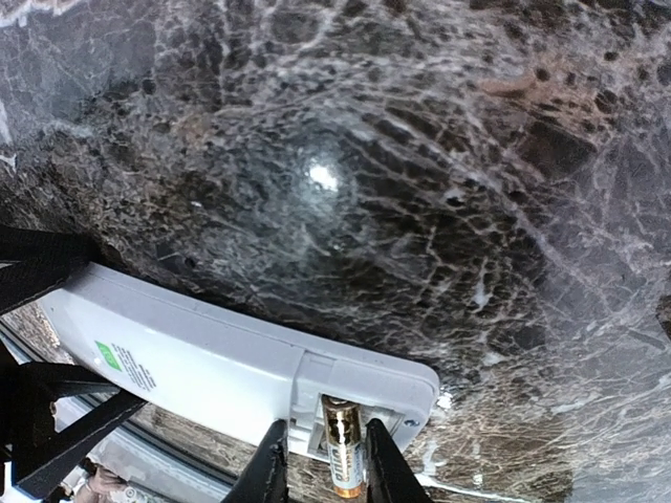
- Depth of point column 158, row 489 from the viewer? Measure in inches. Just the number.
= 16.6
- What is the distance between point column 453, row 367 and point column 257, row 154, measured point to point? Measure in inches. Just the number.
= 2.7
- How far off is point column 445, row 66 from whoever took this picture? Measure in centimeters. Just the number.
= 4.7
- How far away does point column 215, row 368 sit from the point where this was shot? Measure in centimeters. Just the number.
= 8.4
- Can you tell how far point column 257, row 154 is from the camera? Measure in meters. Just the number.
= 0.065
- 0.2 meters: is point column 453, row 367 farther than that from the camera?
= Nope.
